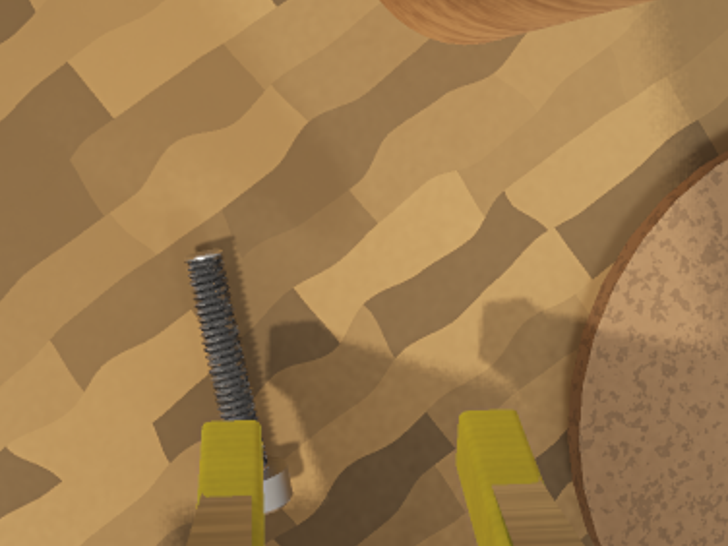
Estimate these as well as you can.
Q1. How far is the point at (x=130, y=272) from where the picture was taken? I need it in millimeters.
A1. 151

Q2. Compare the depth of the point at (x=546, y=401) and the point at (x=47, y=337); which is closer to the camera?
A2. point at (x=47, y=337)

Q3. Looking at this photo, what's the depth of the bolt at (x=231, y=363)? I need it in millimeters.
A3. 149

